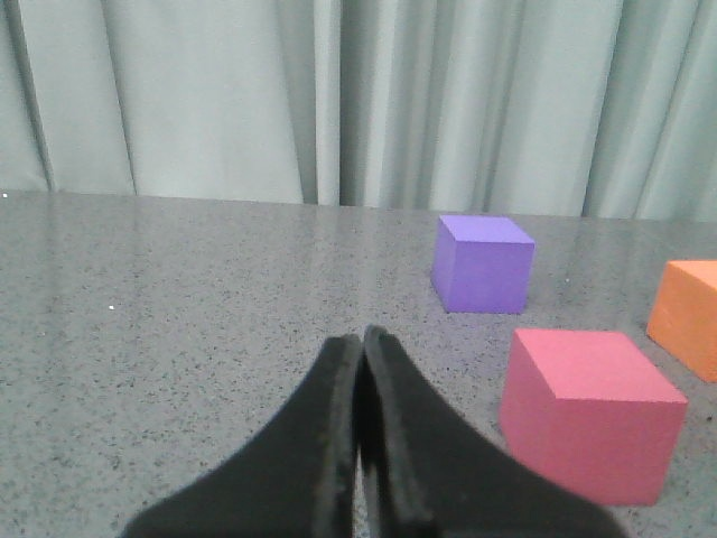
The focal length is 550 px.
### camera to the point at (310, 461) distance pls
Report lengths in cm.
7 centimetres

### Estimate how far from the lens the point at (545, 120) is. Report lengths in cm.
66 centimetres

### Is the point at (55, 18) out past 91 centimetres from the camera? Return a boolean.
False

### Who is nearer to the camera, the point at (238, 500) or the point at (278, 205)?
The point at (238, 500)

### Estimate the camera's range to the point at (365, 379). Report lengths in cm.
11 centimetres

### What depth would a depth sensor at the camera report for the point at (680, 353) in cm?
38 centimetres

